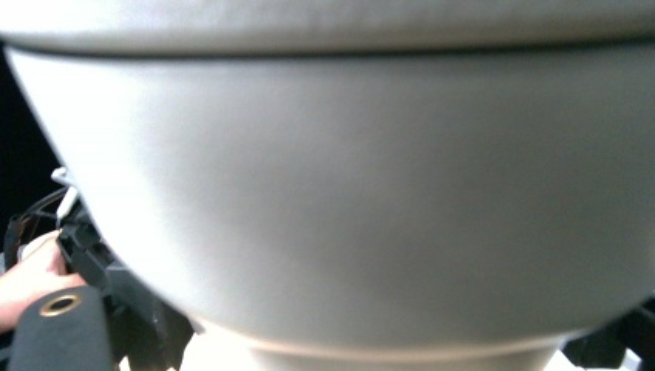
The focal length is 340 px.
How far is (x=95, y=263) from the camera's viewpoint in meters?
0.310

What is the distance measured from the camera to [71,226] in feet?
1.025

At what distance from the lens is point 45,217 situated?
0.454 m
